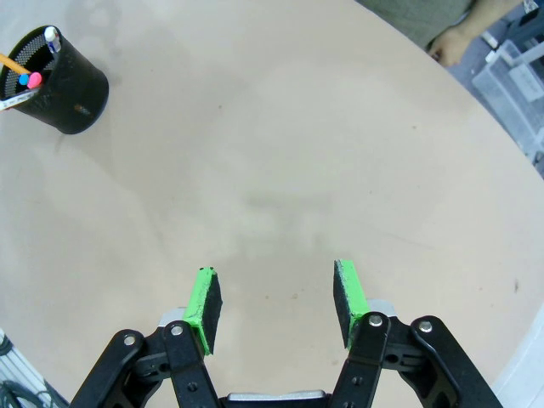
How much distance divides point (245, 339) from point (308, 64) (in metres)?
0.28

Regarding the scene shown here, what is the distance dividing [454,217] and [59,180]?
42.4cm

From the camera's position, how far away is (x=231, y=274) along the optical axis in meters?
0.28

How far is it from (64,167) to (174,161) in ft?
0.43

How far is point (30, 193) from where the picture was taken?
0.27 m

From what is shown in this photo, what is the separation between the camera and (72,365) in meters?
0.27

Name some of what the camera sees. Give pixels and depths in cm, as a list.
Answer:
- holder (63, 81): 20.2 cm

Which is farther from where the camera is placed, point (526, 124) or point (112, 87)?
point (526, 124)

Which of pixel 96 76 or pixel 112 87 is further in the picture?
pixel 112 87

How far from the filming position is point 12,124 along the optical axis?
277 millimetres

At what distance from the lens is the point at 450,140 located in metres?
0.29

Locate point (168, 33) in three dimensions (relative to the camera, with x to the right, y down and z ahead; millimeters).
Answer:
(-114, -193, 286)

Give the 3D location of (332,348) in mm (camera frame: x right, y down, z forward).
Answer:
(59, 136, 279)

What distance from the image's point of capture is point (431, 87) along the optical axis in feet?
0.95

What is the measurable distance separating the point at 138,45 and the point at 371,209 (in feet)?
0.99

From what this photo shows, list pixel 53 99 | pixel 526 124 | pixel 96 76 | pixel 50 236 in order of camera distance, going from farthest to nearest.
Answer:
1. pixel 526 124
2. pixel 50 236
3. pixel 96 76
4. pixel 53 99

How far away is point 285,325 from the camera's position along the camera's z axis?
0.28 metres

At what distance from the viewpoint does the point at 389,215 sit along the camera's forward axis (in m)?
0.28
